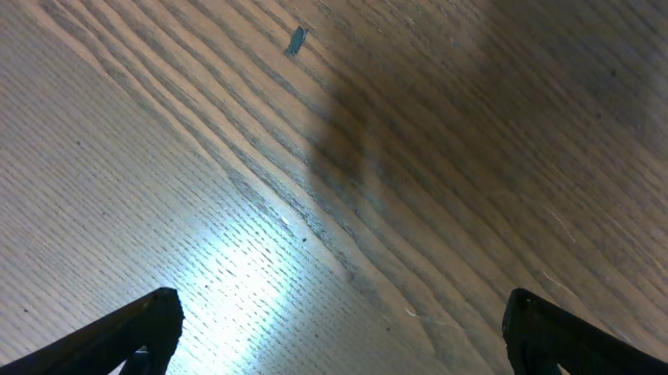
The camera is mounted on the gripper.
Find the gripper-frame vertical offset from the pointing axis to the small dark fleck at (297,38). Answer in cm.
up by 6.6
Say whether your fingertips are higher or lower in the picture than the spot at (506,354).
higher
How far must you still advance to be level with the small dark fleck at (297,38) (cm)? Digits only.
10.8
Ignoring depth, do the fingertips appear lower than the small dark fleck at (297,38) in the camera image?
yes
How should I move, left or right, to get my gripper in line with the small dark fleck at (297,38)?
left
